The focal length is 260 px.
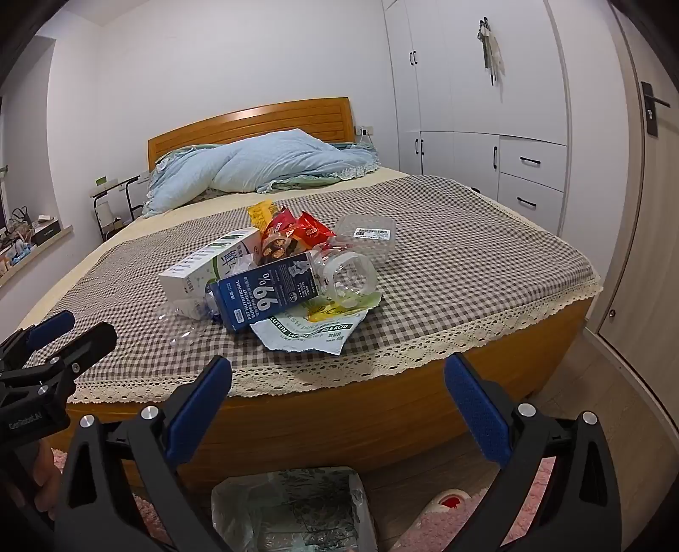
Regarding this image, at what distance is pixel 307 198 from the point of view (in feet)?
3.108

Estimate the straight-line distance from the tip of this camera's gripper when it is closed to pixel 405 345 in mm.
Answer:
190

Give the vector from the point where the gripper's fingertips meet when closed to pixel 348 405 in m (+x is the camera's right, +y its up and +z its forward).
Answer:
(0.011, -0.108, 0.153)

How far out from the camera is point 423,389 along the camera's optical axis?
0.305 metres

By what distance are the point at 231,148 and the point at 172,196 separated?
490mm

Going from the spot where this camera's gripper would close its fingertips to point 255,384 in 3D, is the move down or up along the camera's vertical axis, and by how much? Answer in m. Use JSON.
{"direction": "down", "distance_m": 0.075}

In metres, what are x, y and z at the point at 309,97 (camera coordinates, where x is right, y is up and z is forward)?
(-0.247, 1.572, 1.820)

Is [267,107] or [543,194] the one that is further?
[267,107]

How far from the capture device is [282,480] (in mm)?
366

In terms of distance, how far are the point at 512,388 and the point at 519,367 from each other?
0.309 ft

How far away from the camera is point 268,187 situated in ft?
4.064

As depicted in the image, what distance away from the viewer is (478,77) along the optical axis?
38.10 inches

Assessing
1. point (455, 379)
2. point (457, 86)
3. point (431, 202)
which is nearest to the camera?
point (455, 379)

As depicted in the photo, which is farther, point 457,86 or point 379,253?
point 457,86

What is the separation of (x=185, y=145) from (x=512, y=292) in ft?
7.582

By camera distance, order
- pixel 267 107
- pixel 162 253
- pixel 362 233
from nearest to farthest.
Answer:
pixel 362 233 → pixel 162 253 → pixel 267 107

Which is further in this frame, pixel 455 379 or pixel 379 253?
pixel 379 253

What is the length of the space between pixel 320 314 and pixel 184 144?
215.1 cm

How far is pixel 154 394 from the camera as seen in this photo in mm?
239

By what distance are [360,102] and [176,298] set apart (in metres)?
2.303

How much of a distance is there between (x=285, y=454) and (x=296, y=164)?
4.080ft

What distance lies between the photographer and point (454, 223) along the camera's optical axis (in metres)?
0.609

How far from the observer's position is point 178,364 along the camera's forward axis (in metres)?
0.275

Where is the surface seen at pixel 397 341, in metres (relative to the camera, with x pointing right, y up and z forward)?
(0.070, -0.071, 0.302)

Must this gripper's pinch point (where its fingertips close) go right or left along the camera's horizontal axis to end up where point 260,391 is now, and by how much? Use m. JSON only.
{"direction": "left", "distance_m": 0.085}

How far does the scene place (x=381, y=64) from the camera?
1.772 meters

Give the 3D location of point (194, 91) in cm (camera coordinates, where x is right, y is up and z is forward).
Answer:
(-121.8, 160.2, 152.2)
